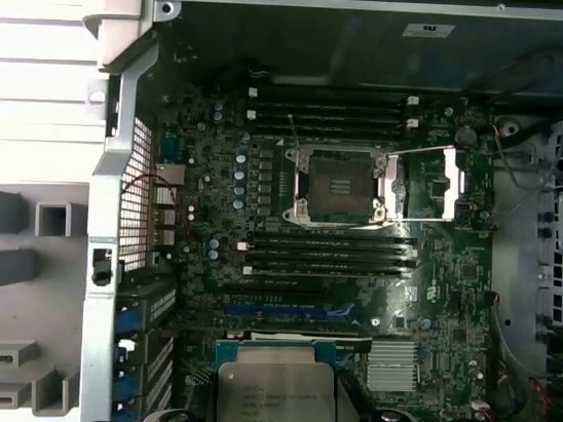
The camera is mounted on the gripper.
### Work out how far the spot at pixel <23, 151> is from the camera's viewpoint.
378 millimeters

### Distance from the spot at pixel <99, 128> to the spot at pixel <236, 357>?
316 millimeters

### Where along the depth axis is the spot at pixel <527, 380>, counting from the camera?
377 millimeters

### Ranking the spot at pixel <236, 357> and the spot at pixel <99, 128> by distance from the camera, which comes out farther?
the spot at pixel <99, 128>

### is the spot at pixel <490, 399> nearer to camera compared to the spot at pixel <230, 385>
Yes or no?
no

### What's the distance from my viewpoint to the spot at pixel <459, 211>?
377 millimeters

